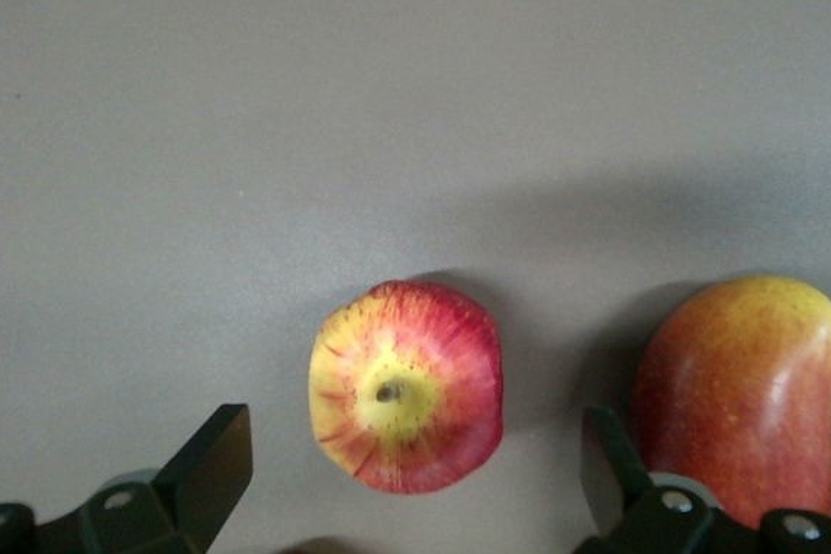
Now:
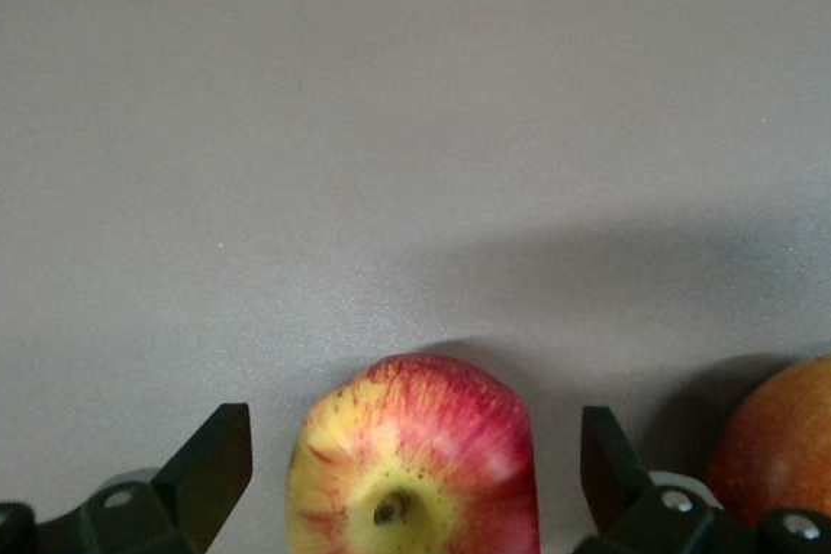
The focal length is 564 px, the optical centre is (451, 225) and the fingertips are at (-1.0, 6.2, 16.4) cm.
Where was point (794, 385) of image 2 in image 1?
[704, 301]
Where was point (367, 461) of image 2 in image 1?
[371, 356]
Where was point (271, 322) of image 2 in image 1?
[286, 257]
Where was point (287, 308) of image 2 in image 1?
[299, 245]
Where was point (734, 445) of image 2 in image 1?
[656, 348]
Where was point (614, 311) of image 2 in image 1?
[571, 247]
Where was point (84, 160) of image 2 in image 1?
[116, 118]
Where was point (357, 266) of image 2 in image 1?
[358, 209]
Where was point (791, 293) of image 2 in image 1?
[715, 232]
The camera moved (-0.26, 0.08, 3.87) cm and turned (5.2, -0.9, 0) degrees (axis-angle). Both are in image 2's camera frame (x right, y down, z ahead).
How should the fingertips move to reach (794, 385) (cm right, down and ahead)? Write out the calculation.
In image 1: (704, 301)
Lens distortion: small
Without the rotation = (704, 301) rotated by (-5.2, 0.9, 0) degrees = (719, 355)
Shift in x = 719 − 794 = -75 px
Pixels from centre = 719 − 451 = 268 px
Depth = (focal length × move right − pixels from centre × move ahead) ÷ shift = (564 × (-0.26) − 268 × 3.87) ÷ (-75) = (-146.64 − 1037.16) ÷ (-75) = -1183.8 ÷ (-75) = 15.8 cm
Right of the camera ≈ 9.7 cm
Down from the camera ≈ 4.6 cm
Offset = (right, down, depth) − fingertips = (9.7, 4.6, 15.8) − (-1.0, 6.2, 16.4) = (10.7, -1.6, -0.6) cm
Between the fingers? no
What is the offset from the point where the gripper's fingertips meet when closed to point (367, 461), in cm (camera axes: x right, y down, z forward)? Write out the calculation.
In image 1: (371, 356)
Lens distortion: small
Without the rotation = (371, 356) rotated by (-5.2, 0.9, 0) degrees = (378, 411)
Shift in y = 411 − 461 = -50 px
Pixels from centre = 411 − 225 = 186 px
Depth = (focal length × move down − pixels from centre × move ahead) ÷ shift = (564 × 0.08 − 186 × 3.87) ÷ (-50) = (45.12 − 719.82) ÷ (-50) = -674.7 ÷ (-50) = 13.5 cm
Right of the camera = (x − centre x) × depth ÷ focal length = (367 − 451) × 13.5 ÷ 564 = -2.0 cm
Down from the camera = (y − centre y) × depth ÷ focal length = (461 − 225) × 13.5 ÷ 564 = 5.6 cm
Offset = (right, down, depth) − fingertips = (-2.0, 5.6, 13.5) − (-1.0, 6.2, 16.4) = (-1.0, -0.6, -2.9) cm
Between the fingers? maybe
